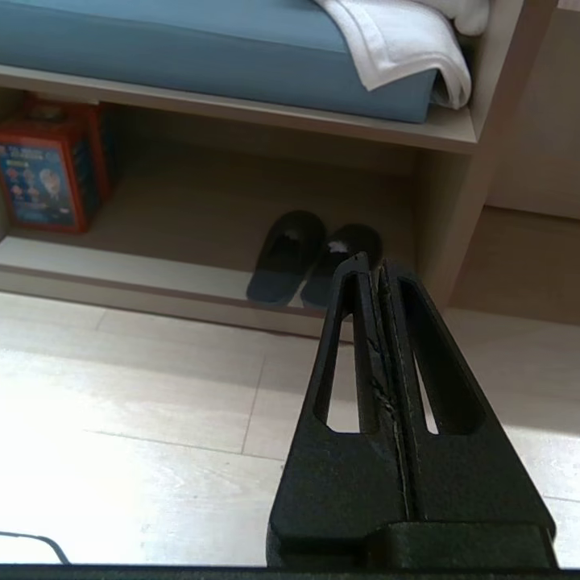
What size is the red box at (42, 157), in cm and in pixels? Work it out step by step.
True size: about 21.2 cm
Opposite edges: (34, 115), (57, 231)
Size in the image = sqrt((57 - 34)^2 + (231 - 115)^2) = 118 px
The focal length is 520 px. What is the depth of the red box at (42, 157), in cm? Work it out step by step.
Distance from the camera = focal length * true size / size in the image = 520 * 21.2 / 118 = 93.4 cm
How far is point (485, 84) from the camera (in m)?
0.682
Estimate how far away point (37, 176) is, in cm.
92.7
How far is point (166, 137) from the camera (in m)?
1.271
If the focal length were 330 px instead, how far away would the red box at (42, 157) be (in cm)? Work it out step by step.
Distance from the camera = focal length * true size / size in the image = 330 * 21.2 / 118 = 59.3 cm
